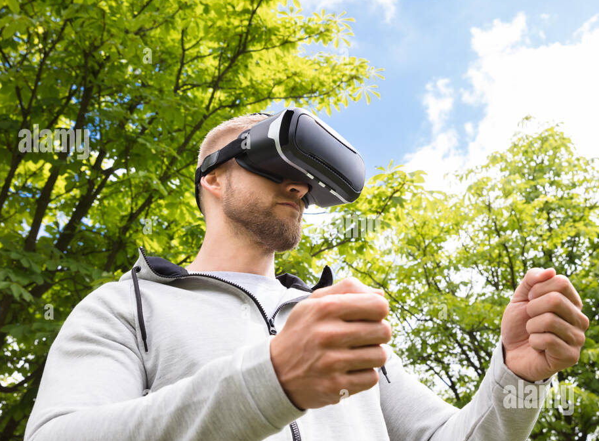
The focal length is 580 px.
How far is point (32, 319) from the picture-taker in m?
5.70

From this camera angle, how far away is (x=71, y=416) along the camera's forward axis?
119 centimetres

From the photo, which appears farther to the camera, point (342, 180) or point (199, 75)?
point (199, 75)

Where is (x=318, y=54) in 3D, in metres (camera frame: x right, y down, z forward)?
(0.25, -2.05, 7.35)

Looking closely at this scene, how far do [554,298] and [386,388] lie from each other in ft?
3.02

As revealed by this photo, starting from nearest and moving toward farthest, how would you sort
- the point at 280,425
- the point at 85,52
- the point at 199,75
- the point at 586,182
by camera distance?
the point at 280,425 < the point at 85,52 < the point at 199,75 < the point at 586,182

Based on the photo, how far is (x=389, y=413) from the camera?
2.12 m

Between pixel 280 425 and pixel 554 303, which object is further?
pixel 554 303

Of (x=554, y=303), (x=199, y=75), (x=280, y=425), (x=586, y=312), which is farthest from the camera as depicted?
(x=586, y=312)

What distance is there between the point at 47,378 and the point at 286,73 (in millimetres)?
5931

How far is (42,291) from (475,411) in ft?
16.3

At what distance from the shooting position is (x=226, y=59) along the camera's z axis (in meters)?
6.47

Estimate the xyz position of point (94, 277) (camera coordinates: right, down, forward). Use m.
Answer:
(-1.70, 0.48, 4.96)

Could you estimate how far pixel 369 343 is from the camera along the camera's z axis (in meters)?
0.95

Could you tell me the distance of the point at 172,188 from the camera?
6.19m

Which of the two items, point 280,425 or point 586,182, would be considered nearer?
point 280,425

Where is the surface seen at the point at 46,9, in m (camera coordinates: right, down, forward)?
(-2.30, -1.92, 5.66)

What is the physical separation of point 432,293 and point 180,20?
5.79 m

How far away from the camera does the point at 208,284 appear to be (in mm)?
2044

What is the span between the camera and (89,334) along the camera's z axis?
5.10 feet

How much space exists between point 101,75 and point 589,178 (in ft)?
29.5

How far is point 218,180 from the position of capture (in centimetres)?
246

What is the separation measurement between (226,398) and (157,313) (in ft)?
2.96
